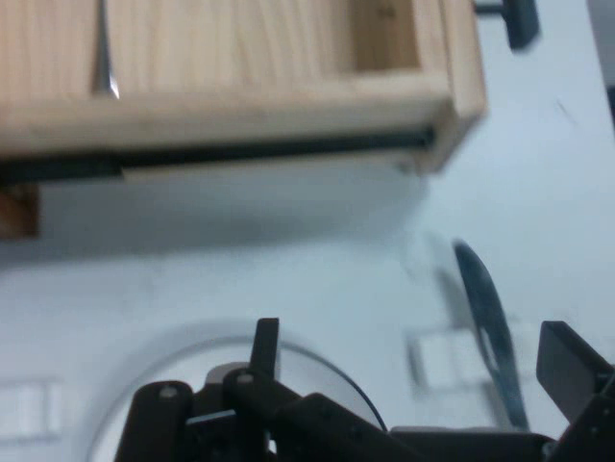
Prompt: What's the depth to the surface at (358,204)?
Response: About 38.6 cm.

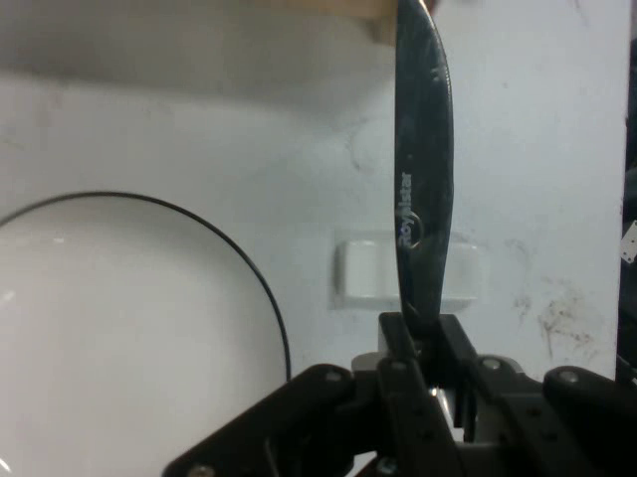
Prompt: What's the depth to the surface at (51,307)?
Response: About 30.7 cm.

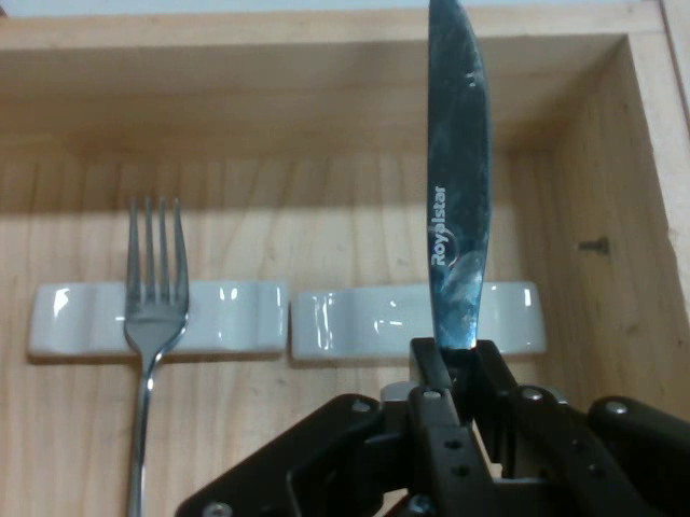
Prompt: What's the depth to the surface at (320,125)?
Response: About 31.1 cm.

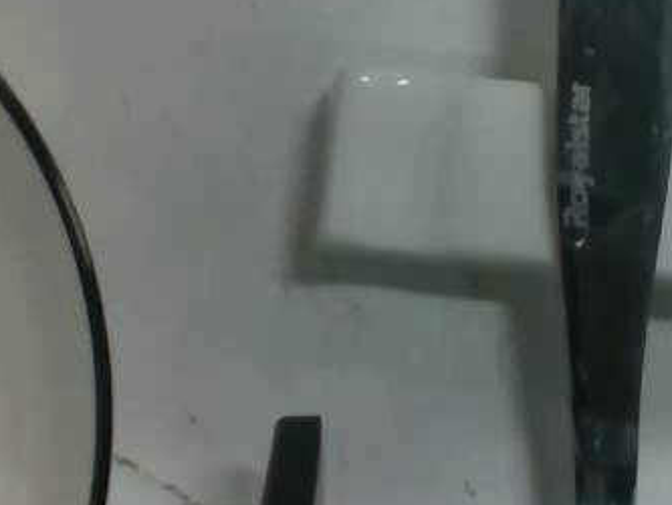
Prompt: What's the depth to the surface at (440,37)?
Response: About 21.3 cm.

